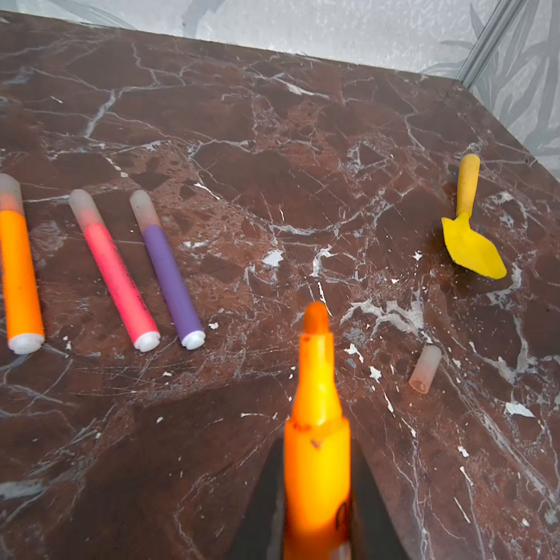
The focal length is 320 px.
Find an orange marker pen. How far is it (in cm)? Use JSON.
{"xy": [318, 430], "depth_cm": 6.6}
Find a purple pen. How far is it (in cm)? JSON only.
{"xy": [191, 331], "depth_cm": 20.7}
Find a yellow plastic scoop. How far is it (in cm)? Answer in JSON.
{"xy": [474, 251], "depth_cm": 35.6}
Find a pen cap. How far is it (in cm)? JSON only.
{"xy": [82, 203], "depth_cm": 23.6}
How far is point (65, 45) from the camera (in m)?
0.35
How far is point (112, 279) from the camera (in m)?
0.21
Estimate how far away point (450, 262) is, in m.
0.35
